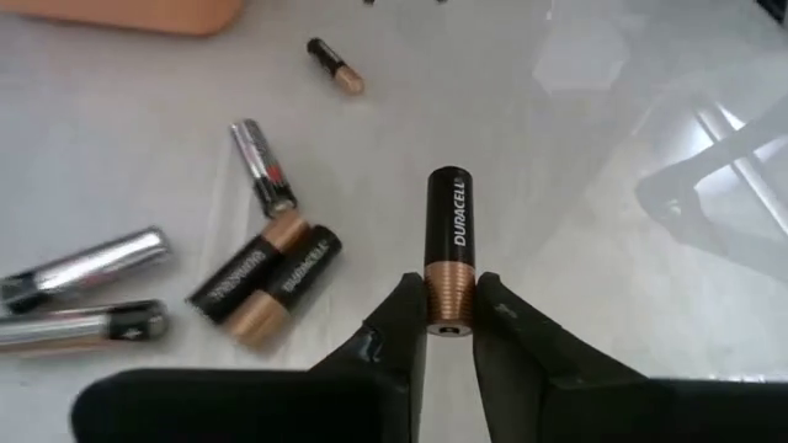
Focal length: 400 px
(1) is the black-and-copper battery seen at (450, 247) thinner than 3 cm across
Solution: yep
